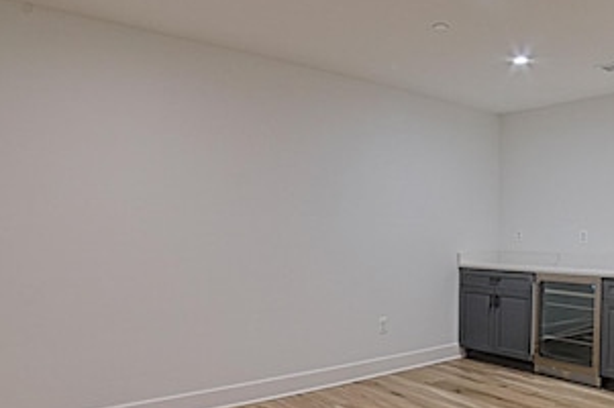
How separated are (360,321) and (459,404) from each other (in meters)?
1.16

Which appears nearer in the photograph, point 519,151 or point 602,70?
point 602,70

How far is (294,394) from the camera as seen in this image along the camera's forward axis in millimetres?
4159

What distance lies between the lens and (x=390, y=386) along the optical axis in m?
4.27

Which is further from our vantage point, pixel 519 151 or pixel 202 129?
pixel 519 151

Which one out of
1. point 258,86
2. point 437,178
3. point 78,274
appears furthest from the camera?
point 437,178

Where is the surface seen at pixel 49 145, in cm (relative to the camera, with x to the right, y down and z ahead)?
(-142, -32, 352)

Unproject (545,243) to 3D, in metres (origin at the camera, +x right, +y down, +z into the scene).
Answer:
(2.36, 0.39, 5.08)

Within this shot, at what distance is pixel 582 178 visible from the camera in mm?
4799

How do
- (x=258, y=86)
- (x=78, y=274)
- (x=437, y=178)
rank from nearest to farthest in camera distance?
(x=78, y=274) → (x=258, y=86) → (x=437, y=178)

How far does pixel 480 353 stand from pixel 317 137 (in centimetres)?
261

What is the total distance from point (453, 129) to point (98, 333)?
3.50 meters

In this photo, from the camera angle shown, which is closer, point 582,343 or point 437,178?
point 582,343

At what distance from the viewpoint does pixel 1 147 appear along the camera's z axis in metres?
3.41

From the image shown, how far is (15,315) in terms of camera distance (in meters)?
3.39

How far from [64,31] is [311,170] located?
5.84 feet

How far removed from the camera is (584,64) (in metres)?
3.81

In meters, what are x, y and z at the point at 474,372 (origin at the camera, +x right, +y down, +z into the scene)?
(1.48, 1.48, 4.58)

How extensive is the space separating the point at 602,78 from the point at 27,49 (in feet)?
12.9

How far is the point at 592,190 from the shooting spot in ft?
15.5

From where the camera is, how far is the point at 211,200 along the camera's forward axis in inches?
157

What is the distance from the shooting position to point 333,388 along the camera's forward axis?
4292 mm

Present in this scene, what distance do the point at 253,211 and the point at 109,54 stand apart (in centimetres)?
132
